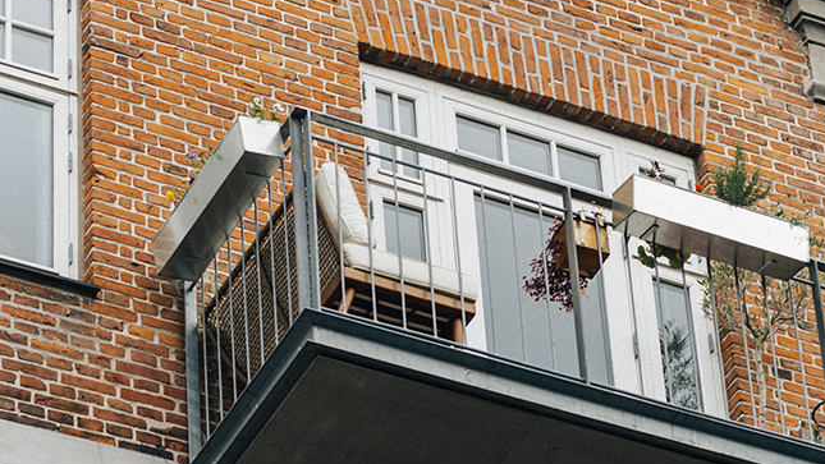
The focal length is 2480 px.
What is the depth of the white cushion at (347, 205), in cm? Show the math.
Endpoints: (325, 162), (361, 244)
True span ≈ 41.6 cm
Span in pixels = √((361 - 325)² + (244 - 162)²) = 90 px
Distance from the camera = focal length × true span / span in pixels = 2480 × 41.6 / 90 = 1146.3 cm
